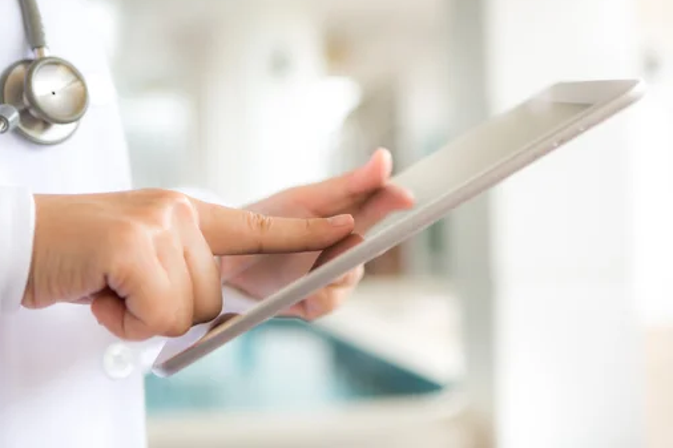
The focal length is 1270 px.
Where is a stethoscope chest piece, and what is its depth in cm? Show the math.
Pixel: (45, 99)
Edges: (17, 63), (72, 133)
Span in pixels = sqrt((72 - 17)^2 + (133 - 63)^2) = 89 px
Real span: about 4.1 cm
Depth = focal length * real span / span in pixels = 1270 * 4.1 / 89 = 58.5 cm
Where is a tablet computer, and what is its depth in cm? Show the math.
Pixel: (440, 192)
Edges: (153, 371), (636, 80)
Span in pixels = sqrt((636 - 153)^2 + (371 - 80)^2) = 564 px
Real span: about 23.9 cm
Depth = focal length * real span / span in pixels = 1270 * 23.9 / 564 = 53.8 cm
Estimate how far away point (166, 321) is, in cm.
49.3
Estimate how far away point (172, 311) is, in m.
0.49
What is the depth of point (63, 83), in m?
0.59
